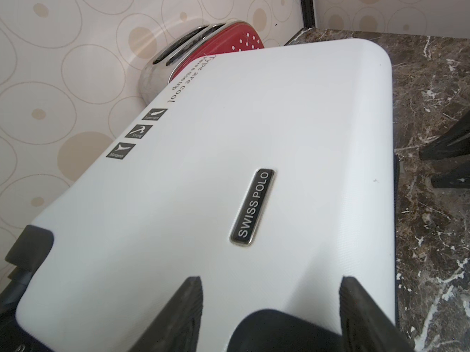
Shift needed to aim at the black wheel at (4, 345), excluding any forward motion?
The move is 7.4 in to the left and 3.9 in down.

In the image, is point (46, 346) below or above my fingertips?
Point (46, 346) appears below the fingertips in the image.

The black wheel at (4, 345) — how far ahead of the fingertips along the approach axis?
About 1.1 in along the axis.

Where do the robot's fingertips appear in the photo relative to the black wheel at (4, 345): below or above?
The robot's fingertips appear above the black wheel at (4, 345) in the photo.

